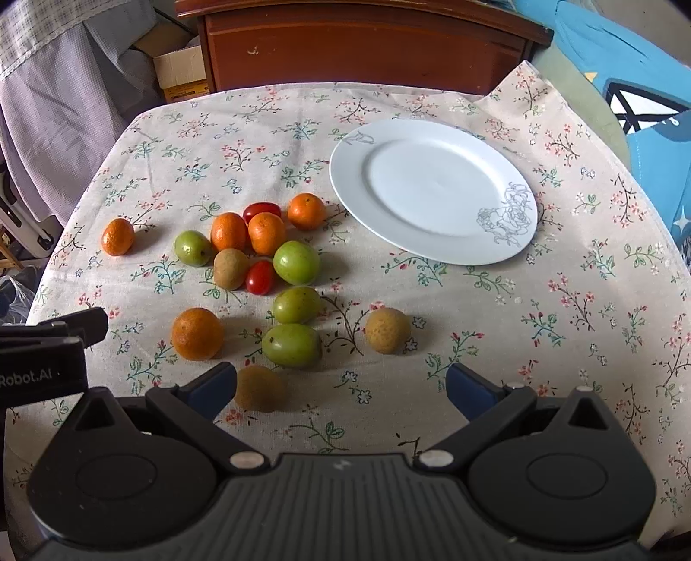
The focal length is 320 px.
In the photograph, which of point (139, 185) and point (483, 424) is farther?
point (139, 185)

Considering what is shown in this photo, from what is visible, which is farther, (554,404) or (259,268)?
(259,268)

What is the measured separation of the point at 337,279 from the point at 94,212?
275 millimetres

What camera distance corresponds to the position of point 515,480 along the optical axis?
4.6 centimetres

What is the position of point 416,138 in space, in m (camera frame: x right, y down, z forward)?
(0.083, -0.168, 0.321)

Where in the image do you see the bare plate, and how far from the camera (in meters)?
[432,190], 0.283 meters

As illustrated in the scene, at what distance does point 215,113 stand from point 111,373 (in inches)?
13.46

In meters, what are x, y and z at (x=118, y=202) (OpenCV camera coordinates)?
(-0.238, -0.094, 0.274)

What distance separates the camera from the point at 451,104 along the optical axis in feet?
1.229

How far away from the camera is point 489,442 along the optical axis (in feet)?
0.200

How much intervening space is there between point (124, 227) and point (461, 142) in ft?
1.147

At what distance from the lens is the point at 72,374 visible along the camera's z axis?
80 mm

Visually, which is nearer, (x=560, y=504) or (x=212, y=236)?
(x=560, y=504)

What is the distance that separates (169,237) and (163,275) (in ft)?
0.137

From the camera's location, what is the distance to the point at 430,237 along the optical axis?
24.3cm

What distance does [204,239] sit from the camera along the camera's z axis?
0.223 metres

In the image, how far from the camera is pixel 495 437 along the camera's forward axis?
0.205ft

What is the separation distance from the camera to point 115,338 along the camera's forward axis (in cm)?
19.7
